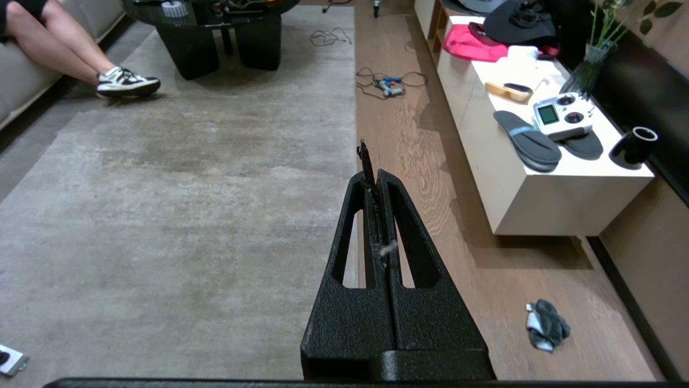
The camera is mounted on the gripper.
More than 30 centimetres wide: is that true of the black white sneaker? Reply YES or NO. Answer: NO.
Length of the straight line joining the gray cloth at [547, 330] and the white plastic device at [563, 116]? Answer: 66 centimetres.
